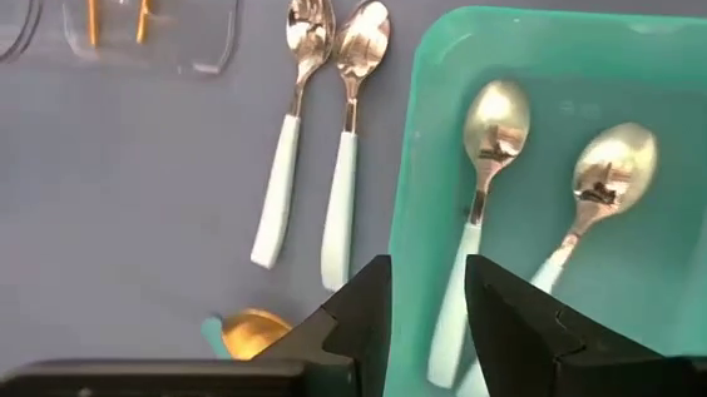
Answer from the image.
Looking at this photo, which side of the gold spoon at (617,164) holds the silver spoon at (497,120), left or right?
Left
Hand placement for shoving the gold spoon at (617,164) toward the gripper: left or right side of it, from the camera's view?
Right
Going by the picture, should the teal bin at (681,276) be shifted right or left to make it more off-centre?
Right
